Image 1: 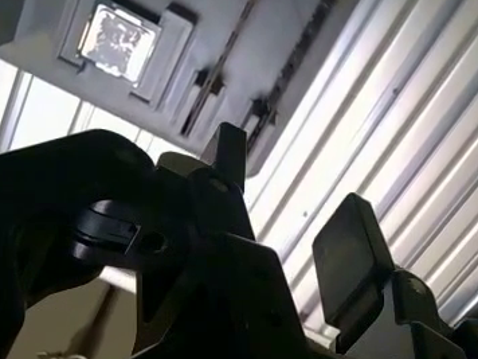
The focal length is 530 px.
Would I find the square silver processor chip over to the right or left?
Left.
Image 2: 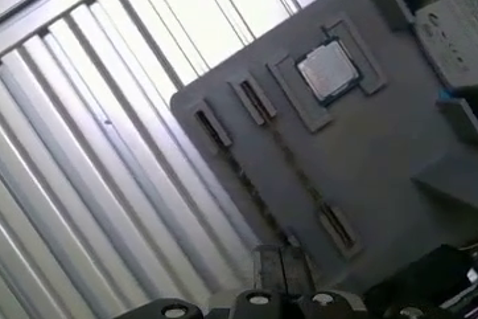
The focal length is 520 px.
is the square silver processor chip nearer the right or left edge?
Right.
